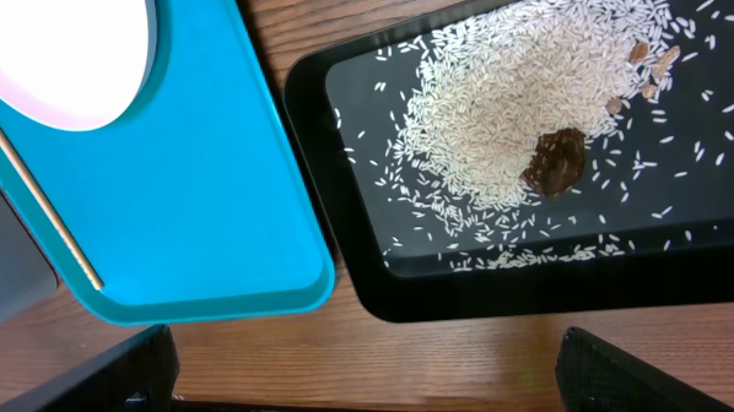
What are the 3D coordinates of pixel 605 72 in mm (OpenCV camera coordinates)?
(129, -72, 212)

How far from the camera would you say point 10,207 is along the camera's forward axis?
1.313ft

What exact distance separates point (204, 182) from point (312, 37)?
14.7 cm

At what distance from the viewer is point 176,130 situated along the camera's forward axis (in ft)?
1.00

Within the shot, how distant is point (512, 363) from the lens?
12.63 inches

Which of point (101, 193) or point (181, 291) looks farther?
point (181, 291)

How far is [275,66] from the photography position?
263 millimetres

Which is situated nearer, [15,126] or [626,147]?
[626,147]

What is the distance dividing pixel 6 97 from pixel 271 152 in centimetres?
22.1

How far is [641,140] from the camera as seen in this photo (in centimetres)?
22.4

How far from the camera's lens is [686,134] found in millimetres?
217

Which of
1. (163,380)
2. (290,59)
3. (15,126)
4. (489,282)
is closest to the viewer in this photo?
(163,380)

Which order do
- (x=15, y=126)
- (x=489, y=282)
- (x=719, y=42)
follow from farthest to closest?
(x=15, y=126)
(x=489, y=282)
(x=719, y=42)

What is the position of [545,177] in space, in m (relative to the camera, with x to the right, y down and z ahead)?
(0.102, -0.017, 0.228)

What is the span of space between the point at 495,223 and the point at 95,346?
48.7 cm

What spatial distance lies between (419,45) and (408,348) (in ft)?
0.80

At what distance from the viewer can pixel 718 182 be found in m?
0.22

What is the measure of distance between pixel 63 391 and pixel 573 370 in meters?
0.10

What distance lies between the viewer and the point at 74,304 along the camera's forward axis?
44.8 centimetres

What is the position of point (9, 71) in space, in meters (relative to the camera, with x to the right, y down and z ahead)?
(-0.279, -0.105, 0.305)

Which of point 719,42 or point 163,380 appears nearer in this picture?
point 163,380

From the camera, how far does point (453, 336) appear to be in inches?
12.76

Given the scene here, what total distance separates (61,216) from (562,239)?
44.2 cm
